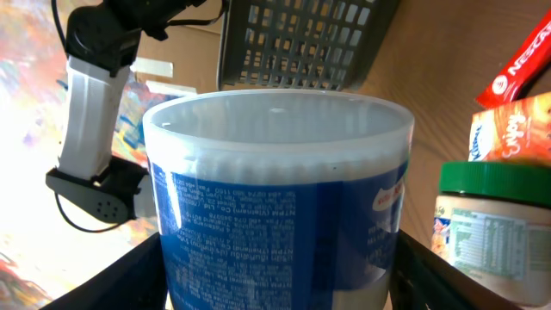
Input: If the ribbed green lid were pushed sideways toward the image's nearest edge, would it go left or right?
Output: Right
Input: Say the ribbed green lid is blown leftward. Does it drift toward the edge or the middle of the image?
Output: The middle
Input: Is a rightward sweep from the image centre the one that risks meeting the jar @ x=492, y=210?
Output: Yes
